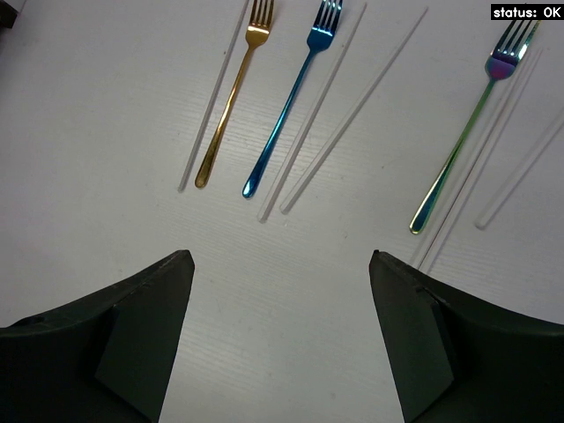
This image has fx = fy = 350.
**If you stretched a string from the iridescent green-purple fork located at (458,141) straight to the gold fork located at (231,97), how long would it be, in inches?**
8.3

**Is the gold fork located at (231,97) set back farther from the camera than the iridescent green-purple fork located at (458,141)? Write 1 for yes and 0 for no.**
1

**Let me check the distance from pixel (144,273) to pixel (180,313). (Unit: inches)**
1.1

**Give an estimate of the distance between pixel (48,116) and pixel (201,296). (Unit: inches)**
10.6

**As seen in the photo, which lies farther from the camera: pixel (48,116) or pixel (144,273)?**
pixel (48,116)

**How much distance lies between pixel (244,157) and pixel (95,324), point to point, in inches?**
10.5

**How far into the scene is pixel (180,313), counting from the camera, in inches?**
5.2

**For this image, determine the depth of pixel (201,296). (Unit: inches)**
12.4

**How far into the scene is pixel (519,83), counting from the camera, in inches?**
11.4

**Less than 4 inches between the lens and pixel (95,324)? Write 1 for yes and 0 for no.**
1

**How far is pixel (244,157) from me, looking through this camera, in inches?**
12.9

